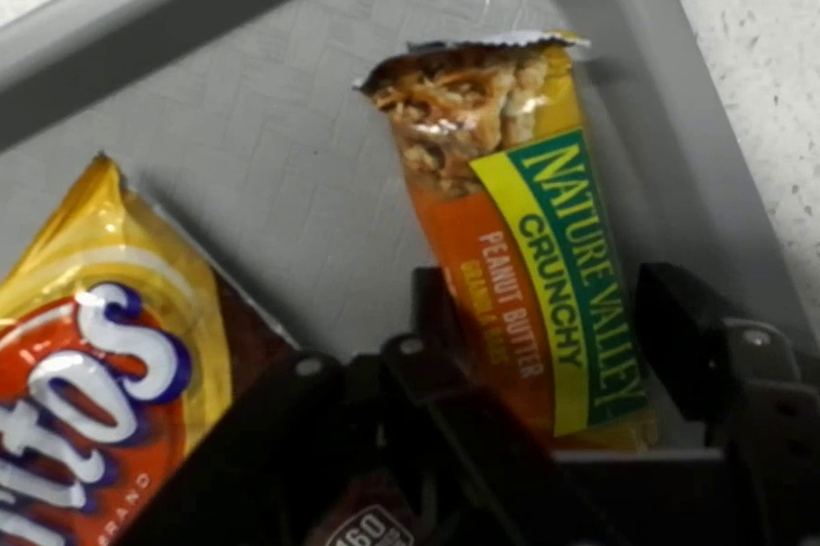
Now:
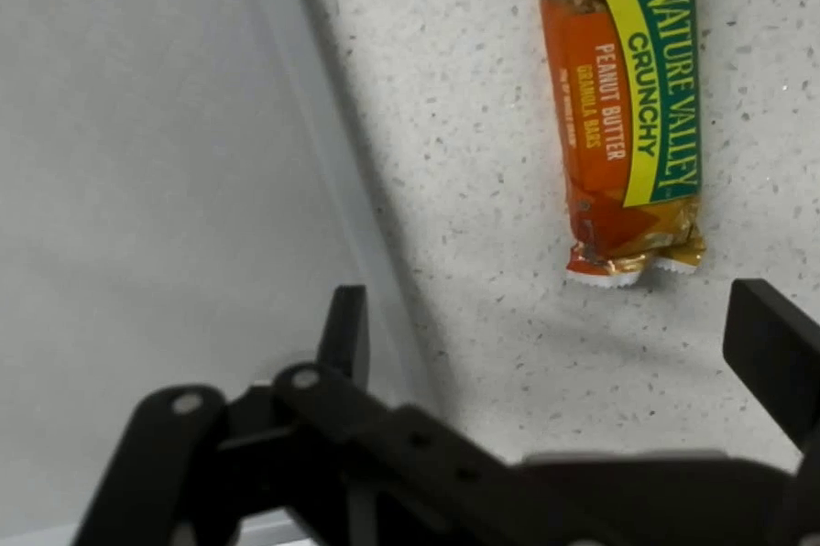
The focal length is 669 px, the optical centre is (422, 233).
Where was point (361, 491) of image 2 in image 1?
on the gripper
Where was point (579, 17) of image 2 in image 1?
moved
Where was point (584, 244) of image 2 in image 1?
out of view
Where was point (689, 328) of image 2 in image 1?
out of view
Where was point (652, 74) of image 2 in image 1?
moved
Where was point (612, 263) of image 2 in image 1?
out of view
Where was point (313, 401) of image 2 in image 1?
on the gripper
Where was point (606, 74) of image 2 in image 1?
moved
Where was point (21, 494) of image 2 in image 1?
out of view
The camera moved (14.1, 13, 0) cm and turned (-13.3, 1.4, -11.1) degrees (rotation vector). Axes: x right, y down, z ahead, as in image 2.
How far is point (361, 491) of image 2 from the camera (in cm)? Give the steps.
In image 1: it moves with the camera, so can't triangulate
Estimated depth ≈ 9.3 cm
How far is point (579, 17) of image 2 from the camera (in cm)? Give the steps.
In image 1: it moved, so can't triangulate
Estimated depth ≈ 18.7 cm
